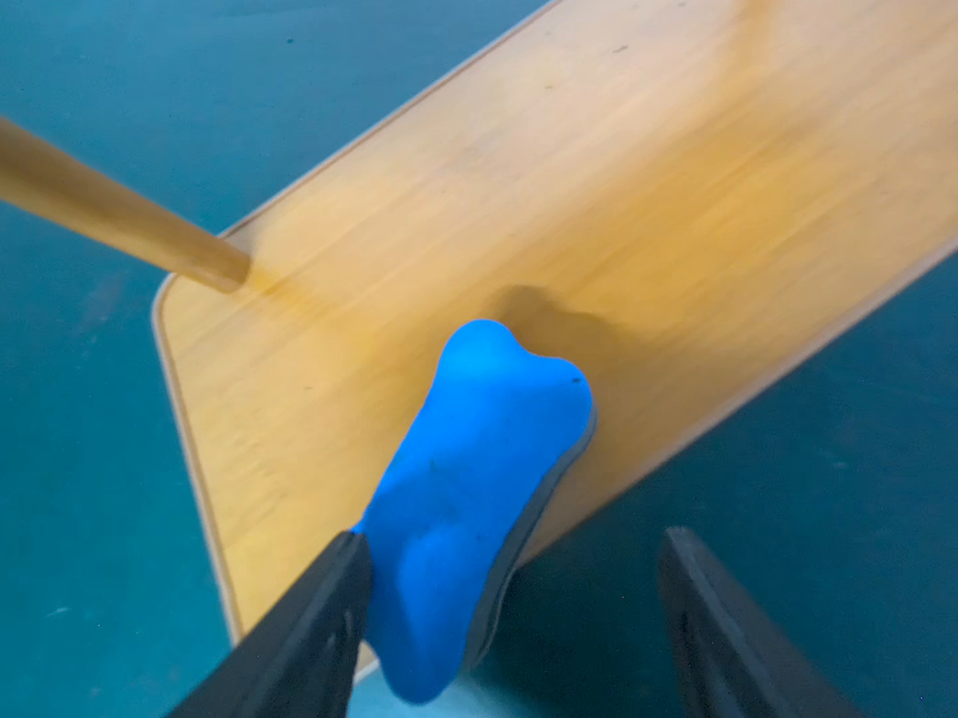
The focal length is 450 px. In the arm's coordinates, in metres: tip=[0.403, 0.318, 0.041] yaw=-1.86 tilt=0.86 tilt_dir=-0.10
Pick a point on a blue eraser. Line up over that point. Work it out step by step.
Blue eraser: at (505, 421)
Spot straight below the gripper: (537, 557)
Offset right in the image ≈ -0.002 m
Offset up in the image ≈ 0.028 m
Image right, in the arm's axes = (cos(yaw), sin(yaw)) = (cos(-1.86), sin(-1.86)) = (-0.285, -0.958)
Image up, in the arm's axes = (-sin(yaw), cos(yaw)) = (0.958, -0.285)
Move = offset right × image right + offset up × image up = -0.002 × (-0.285, -0.958) + 0.028 × (0.958, -0.285) = (0.027, -0.006) m
Goal = tip + move = (0.403, 0.318) + (0.027, -0.006) = (0.430, 0.312) m
Length of the move = √(0.027² + (-0.006)²) = 0.028 m
Lined up to begin with (within 0.02 m)? 0.028 ≥ 0.02, so no
